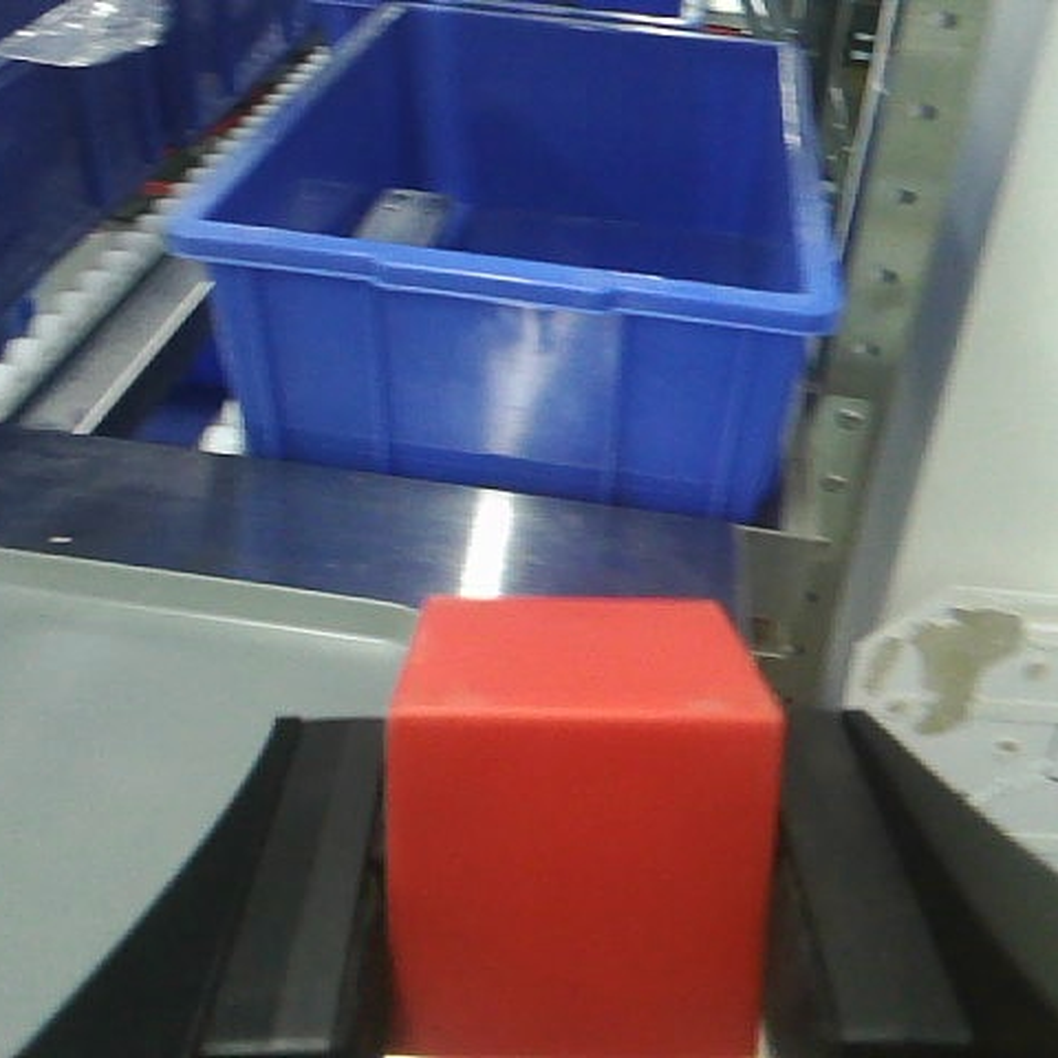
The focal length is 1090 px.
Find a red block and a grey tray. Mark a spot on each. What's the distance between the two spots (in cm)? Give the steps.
Red block: at (580, 818), depth ≈ 9.1 cm
Grey tray: at (65, 730), depth ≈ 43.1 cm
Offset across the image ≈ 20.9 cm
Depth offset = 43.1 - 9.1 = 34.0 cm
Straight-line distance = sqrt(offset across the image^2 + depth offset^2) = sqrt(20.9^2 + 34.0^2) = 39.9 cm
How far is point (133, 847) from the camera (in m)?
0.390
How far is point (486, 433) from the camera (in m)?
0.628
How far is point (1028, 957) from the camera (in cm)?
7.1
